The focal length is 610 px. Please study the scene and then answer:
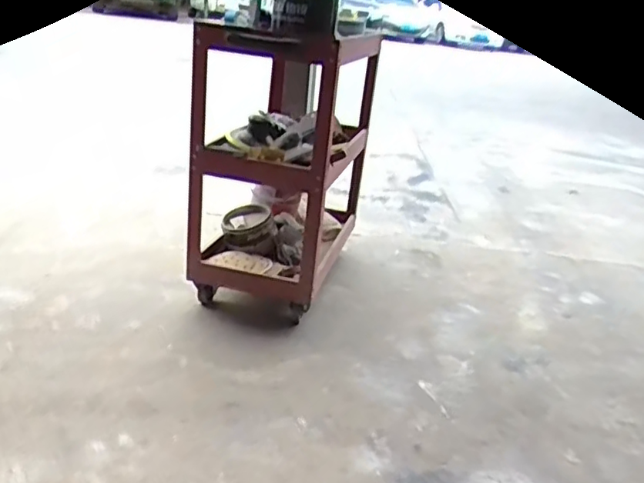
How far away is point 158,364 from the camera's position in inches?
52.27

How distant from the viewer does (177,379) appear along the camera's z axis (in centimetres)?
128.8

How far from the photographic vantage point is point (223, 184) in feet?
6.893

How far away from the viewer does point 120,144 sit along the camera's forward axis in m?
2.299

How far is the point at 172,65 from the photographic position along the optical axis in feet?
7.246

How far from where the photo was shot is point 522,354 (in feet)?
5.000

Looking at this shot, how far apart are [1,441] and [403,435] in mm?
742

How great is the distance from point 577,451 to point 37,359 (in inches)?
44.77

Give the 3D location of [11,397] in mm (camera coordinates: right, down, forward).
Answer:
(-600, 302, 1184)

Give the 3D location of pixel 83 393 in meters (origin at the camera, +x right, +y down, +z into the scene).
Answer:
(-0.474, 0.302, 1.216)

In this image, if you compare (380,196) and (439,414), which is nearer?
(439,414)

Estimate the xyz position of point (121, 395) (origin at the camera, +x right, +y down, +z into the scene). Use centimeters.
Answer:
(-40.0, 30.8, 121.9)

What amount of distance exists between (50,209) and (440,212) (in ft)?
4.490

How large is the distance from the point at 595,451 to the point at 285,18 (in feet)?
3.550

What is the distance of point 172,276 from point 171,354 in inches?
17.35

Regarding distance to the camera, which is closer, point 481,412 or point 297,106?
point 481,412

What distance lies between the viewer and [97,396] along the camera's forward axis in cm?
121.6

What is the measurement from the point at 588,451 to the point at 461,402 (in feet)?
0.869

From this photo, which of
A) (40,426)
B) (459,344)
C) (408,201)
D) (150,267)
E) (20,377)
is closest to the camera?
(40,426)

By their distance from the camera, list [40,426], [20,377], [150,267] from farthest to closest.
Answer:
1. [150,267]
2. [20,377]
3. [40,426]

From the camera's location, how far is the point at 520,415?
4.364ft

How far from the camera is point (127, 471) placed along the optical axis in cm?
105.0

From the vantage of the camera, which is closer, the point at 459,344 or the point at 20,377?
the point at 20,377
